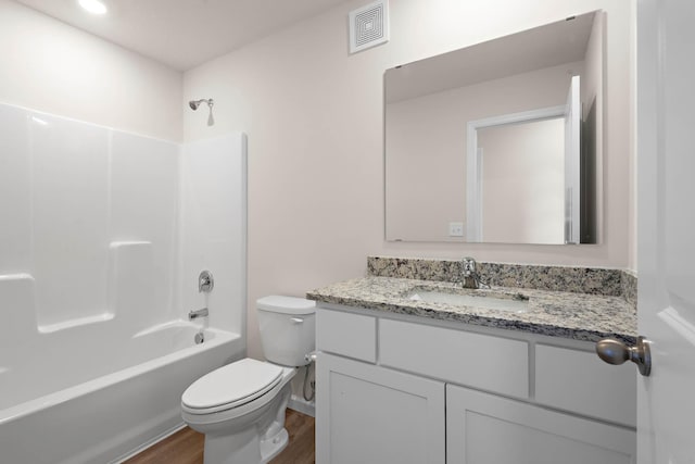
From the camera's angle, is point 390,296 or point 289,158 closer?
point 390,296

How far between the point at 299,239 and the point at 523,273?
4.12 ft

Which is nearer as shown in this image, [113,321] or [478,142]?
[478,142]

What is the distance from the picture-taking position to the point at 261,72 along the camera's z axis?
215 centimetres

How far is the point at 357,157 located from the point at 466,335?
3.72 ft

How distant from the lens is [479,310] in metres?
1.02

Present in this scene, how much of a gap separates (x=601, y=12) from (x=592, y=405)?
1.42 meters

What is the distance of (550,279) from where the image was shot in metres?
1.31

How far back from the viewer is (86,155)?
2.01 m

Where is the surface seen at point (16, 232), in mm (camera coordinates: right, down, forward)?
(-1834, 0, 1741)

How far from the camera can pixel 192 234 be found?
8.06 feet

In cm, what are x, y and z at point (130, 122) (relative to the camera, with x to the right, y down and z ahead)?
(-157, -80, 228)

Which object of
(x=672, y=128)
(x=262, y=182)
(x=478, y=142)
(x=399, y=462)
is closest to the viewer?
(x=672, y=128)

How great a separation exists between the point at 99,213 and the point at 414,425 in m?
2.25

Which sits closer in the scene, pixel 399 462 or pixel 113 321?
pixel 399 462

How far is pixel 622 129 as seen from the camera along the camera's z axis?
1202mm

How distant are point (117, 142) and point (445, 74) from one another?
2.14m

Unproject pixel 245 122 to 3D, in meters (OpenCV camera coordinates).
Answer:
(-0.72, -0.78, 2.22)

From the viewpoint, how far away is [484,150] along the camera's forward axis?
146 cm

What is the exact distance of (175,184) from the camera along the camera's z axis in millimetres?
2492

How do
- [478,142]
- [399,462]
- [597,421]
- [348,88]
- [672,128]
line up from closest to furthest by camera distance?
[672,128]
[597,421]
[399,462]
[478,142]
[348,88]

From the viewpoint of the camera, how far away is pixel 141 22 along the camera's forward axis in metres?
1.96

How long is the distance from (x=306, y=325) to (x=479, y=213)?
110 centimetres
